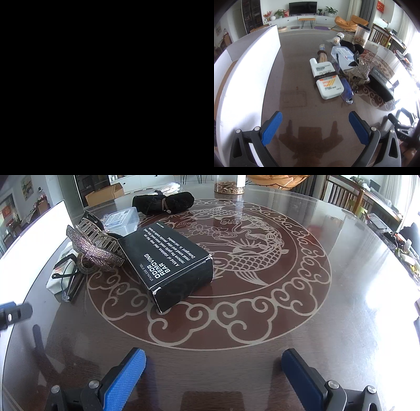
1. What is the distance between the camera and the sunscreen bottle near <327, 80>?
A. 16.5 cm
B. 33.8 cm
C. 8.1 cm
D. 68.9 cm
A.
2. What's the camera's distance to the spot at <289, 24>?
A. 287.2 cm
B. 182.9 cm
B.
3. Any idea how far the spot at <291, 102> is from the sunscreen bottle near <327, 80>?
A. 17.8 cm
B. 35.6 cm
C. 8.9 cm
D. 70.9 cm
C.
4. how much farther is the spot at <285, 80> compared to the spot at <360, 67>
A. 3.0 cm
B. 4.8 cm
B.
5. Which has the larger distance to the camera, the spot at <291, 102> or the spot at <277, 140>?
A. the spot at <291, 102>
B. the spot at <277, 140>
A.
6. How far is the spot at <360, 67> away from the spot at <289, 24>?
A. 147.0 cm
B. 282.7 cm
B.
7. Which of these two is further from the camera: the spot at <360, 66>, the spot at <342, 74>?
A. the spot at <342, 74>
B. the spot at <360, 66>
A.
